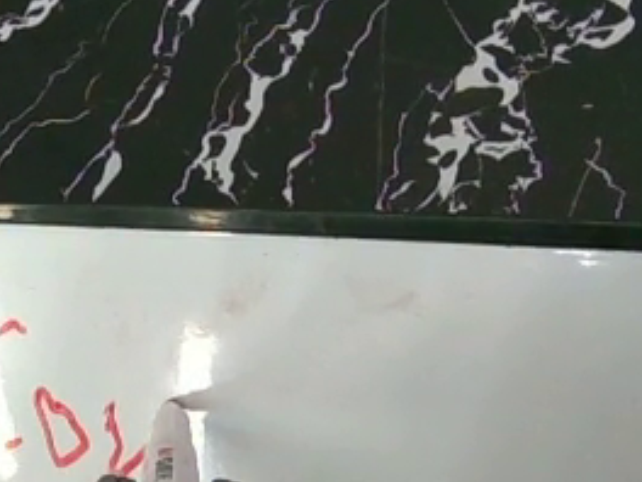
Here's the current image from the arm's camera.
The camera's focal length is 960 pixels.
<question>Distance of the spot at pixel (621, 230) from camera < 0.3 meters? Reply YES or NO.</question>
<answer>YES</answer>
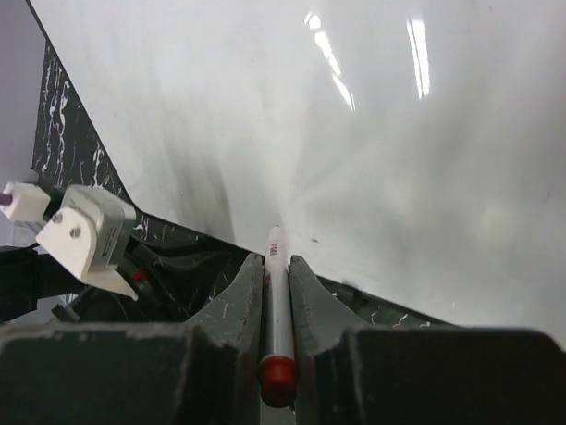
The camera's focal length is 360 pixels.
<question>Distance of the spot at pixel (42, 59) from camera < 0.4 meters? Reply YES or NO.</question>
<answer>NO</answer>
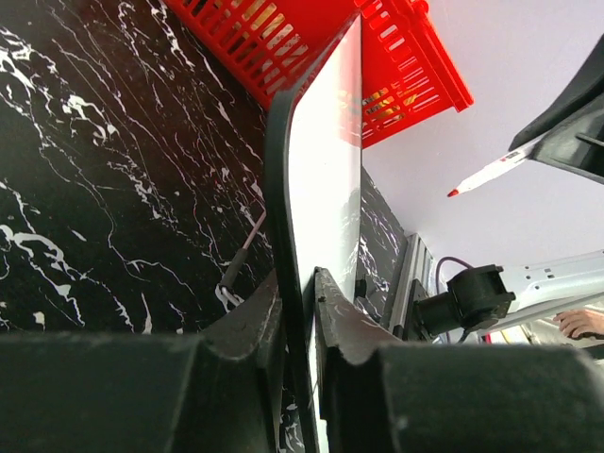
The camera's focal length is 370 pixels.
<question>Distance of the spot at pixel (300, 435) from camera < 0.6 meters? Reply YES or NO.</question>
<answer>YES</answer>
